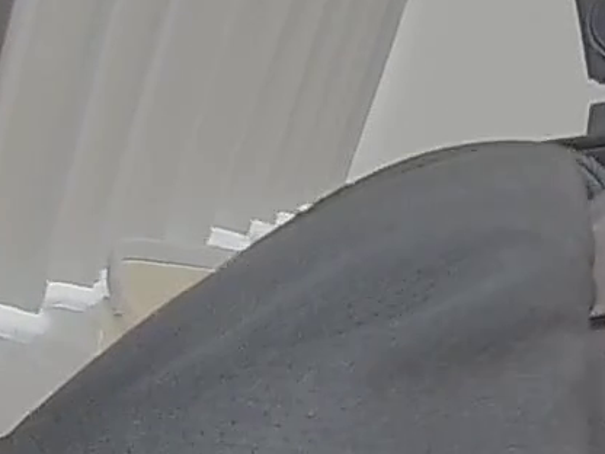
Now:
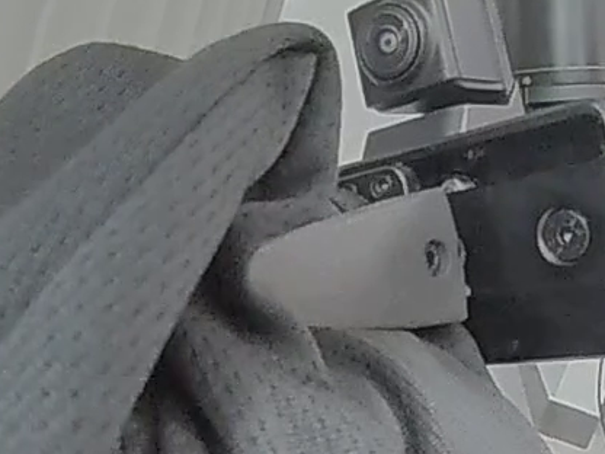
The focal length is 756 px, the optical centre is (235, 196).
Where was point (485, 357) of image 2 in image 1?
moved
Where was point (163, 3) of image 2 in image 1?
out of view
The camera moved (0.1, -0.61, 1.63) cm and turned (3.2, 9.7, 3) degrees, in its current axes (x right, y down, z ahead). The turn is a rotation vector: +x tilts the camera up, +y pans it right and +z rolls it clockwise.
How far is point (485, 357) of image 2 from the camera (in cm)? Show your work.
Same point in image 1: it moved, so can't triangulate
Depth ≈ 15.5 cm
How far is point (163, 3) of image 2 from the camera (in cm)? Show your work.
Same point in image 1: out of view, so can't triangulate
Depth ≈ 166.9 cm
